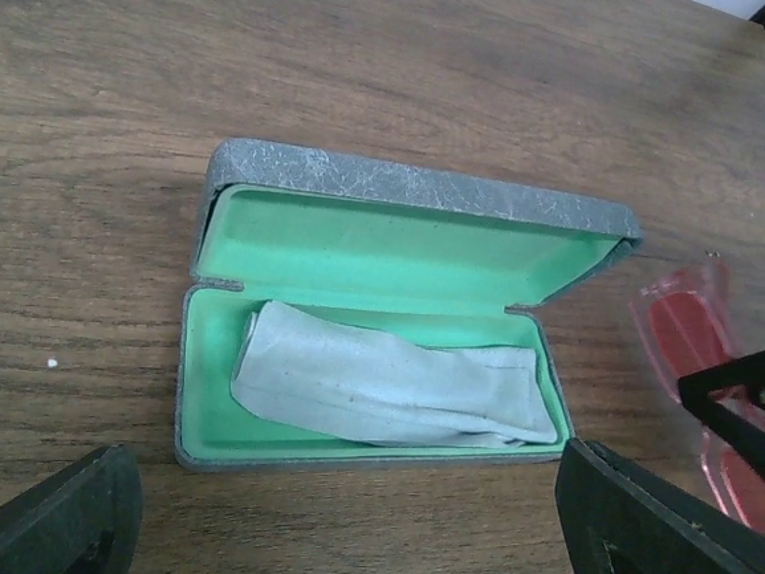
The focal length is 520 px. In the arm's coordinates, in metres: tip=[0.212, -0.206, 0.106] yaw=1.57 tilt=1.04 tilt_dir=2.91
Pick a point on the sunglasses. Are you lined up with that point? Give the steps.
Sunglasses: at (686, 334)
Going straight down, the gripper lands at: (246, 537)
Error right in the picture ≈ 0.209 m
Error up in the picture ≈ 0.095 m
Picture right, in the arm's axes = (cos(yaw), sin(yaw)) = (cos(1.57), sin(1.57)) = (0.001, 1.000)
Picture up, in the arm's axes = (-sin(yaw), cos(yaw)) = (-1.000, 0.001)
Move = error right × picture right + error up × picture up = 0.209 × (0.001, 1.000) + 0.095 × (-1.000, 0.001) = (-0.095, 0.209) m
Goal = tip + move = (0.212, -0.206) + (-0.095, 0.209) = (0.117, 0.003) m
Length of the move = √((-0.095)² + 0.209²) = 0.230 m
Lined up (within 0.02 m)? 0.230 ≥ 0.02, so no
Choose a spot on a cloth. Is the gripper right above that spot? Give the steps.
Cloth: at (382, 386)
Going straight down, the gripper lands at: (246, 537)
Error right in the picture ≈ 0.047 m
Error up in the picture ≈ 0.054 m
Picture right, in the arm's axes = (cos(yaw), sin(yaw)) = (cos(1.57), sin(1.57)) = (0.001, 1.000)
Picture up, in the arm's axes = (-sin(yaw), cos(yaw)) = (-1.000, 0.001)
Move = error right × picture right + error up × picture up = 0.047 × (0.001, 1.000) + 0.054 × (-1.000, 0.001) = (-0.054, 0.047) m
Goal = tip + move = (0.212, -0.206) + (-0.054, 0.047) = (0.158, -0.159) m
Length of the move = √((-0.054)² + 0.047²) = 0.072 m
Lined up (within 0.02 m)? 0.072 ≥ 0.02, so no
